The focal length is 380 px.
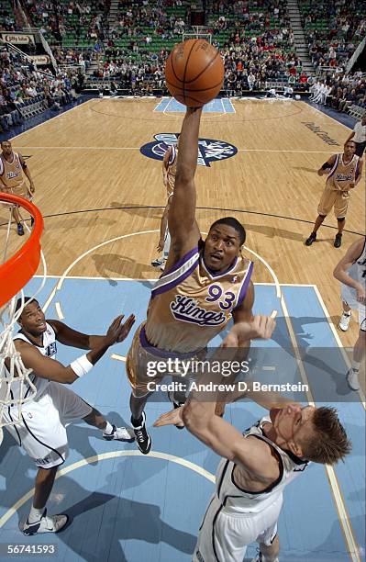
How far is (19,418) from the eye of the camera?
254cm

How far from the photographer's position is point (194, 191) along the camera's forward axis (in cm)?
235

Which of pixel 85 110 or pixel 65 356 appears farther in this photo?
pixel 85 110

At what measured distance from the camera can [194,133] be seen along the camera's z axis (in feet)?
7.54

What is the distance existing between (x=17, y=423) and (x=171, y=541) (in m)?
1.50

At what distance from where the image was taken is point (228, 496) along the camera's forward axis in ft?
6.76

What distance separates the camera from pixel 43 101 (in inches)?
770

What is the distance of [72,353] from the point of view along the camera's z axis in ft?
14.9

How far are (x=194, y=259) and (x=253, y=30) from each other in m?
31.5

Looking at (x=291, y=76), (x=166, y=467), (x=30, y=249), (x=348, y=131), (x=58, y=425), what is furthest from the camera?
(x=291, y=76)

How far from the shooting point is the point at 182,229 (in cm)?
239

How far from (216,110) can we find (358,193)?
492 inches

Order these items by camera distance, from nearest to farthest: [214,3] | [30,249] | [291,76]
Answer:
[30,249]
[291,76]
[214,3]

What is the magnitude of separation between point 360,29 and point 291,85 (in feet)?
20.3

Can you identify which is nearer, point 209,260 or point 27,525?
point 209,260

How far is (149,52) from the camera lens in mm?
26703

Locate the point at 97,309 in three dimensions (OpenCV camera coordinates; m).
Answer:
(-1.19, 0.40, 5.30)

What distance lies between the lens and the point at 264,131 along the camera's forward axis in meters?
15.5

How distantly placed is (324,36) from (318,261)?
1096 inches

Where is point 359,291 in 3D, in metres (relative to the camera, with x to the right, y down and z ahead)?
(1.73, 0.10, 3.73)

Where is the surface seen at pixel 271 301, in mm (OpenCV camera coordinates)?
(1295, 300, 5516)

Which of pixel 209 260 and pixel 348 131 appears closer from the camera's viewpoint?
pixel 209 260

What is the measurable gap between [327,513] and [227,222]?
8.35ft
